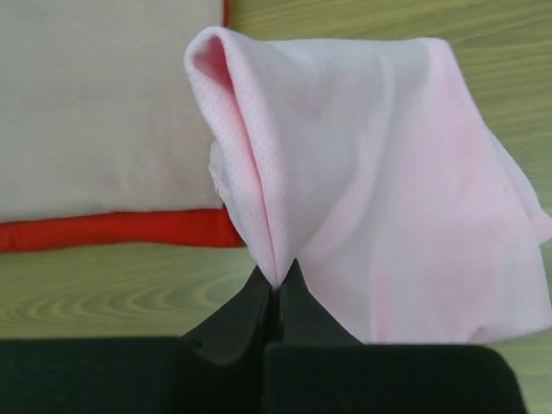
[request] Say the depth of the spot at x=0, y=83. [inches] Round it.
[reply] 14
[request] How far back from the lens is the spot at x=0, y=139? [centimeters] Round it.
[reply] 33
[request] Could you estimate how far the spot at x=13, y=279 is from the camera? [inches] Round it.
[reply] 15
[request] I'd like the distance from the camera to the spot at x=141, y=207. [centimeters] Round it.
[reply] 31
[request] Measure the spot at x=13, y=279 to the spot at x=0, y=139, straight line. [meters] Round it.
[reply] 0.12
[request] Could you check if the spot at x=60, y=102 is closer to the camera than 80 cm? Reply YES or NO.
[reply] YES
